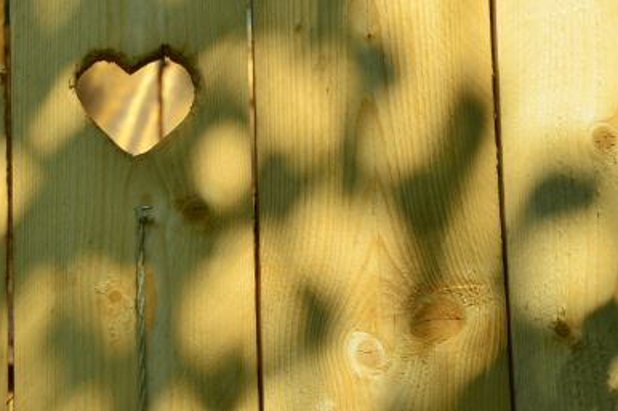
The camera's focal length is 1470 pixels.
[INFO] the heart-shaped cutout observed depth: 34 inches
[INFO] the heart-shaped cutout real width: 3 inches
